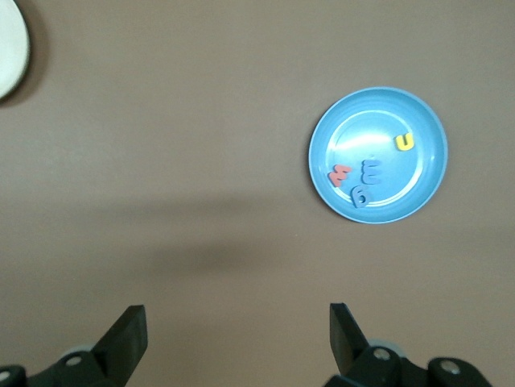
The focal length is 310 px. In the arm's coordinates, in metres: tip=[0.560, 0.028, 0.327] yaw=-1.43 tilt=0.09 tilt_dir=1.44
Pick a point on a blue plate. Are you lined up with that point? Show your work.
Blue plate: pixel (378, 147)
Spot straight below the gripper: (267, 212)
Error right in the image ≈ 0.170 m
Error up in the image ≈ 0.099 m
Image right, in the arm's axes = (cos(yaw), sin(yaw)) = (cos(-1.43), sin(-1.43)) = (0.140, -0.990)
Image up, in the arm's axes = (-sin(yaw), cos(yaw)) = (0.990, 0.140)
Move = error right * image right + error up * image up = 0.170 * (0.140, -0.990) + 0.099 * (0.990, 0.140) = (0.122, -0.154) m
Goal = tip + move = (0.560, 0.028) + (0.122, -0.154) = (0.682, -0.126) m
Distance to move = sqrt(0.122^2 + (-0.154)^2) = 0.196 m
Lined up (within 0.02 m)? 0.196 >= 0.02, so no
